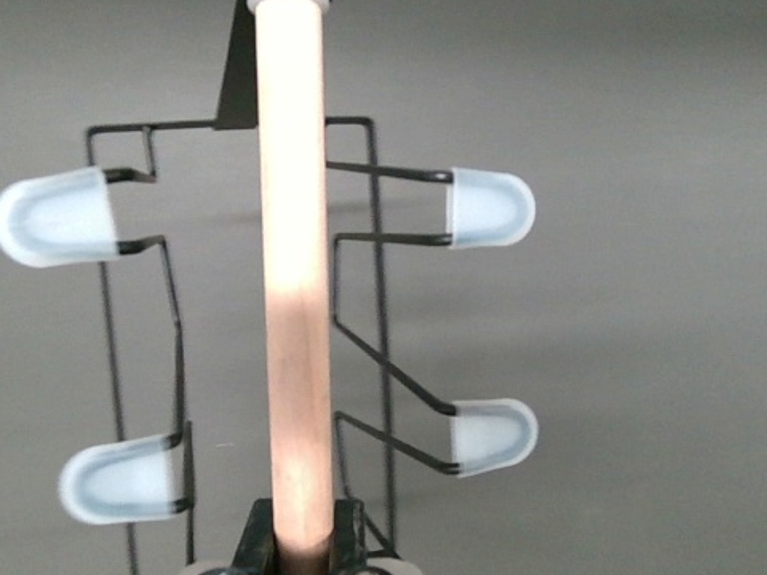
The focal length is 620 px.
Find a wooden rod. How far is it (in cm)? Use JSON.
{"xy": [288, 23], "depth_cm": 12.1}
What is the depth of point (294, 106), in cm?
12.3
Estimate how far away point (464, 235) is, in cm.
16.1
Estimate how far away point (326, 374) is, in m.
0.13
